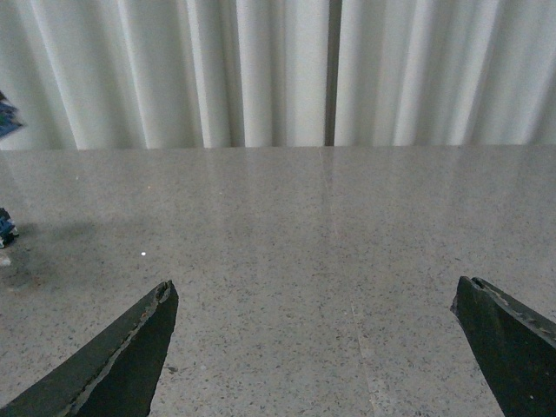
Q: Quick one: fingertip distance to the blue scraps located at (4,228)? Answer in inches.
A: 17.4 inches
